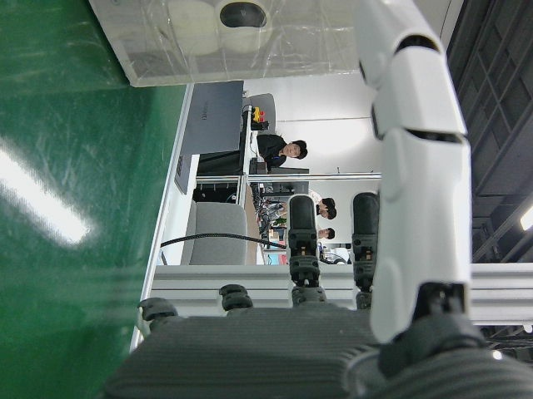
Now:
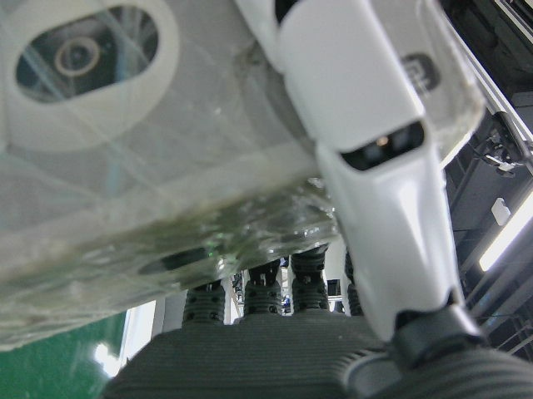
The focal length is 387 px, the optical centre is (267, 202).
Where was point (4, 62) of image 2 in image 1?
out of view
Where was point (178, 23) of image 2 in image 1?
out of view
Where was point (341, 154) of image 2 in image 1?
moved
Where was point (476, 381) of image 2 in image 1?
on the gripper
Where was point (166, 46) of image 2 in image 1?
out of view
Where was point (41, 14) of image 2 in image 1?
out of view
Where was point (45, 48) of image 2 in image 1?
out of view
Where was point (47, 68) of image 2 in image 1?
out of view
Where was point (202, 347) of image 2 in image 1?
on the gripper
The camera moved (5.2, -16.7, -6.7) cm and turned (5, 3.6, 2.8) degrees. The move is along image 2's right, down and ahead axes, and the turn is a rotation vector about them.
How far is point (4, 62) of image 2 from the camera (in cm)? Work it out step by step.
Same point in image 1: out of view, so can't triangulate
Depth by eye ≈ 8.7 cm
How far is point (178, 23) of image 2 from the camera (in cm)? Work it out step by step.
Same point in image 1: out of view, so can't triangulate
Depth by eye ≈ 8.4 cm
